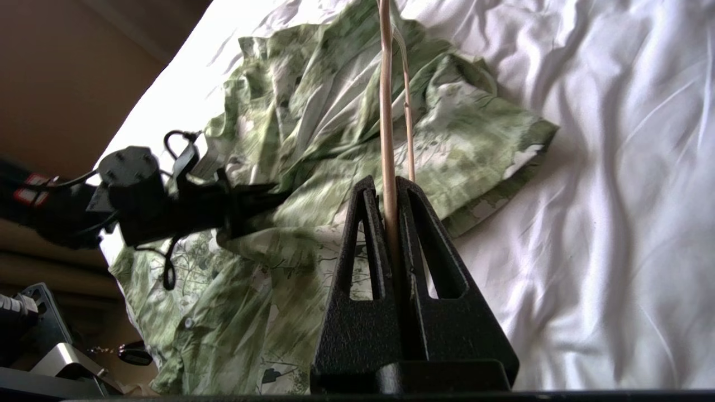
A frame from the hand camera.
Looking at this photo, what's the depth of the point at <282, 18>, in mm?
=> 676 mm
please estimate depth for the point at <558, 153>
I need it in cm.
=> 33.6 cm
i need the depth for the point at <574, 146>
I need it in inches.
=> 13.0 in
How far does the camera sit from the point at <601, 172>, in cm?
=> 31.2 cm
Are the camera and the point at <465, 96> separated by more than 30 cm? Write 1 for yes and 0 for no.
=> 1
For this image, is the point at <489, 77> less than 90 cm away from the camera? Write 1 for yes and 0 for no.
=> 1
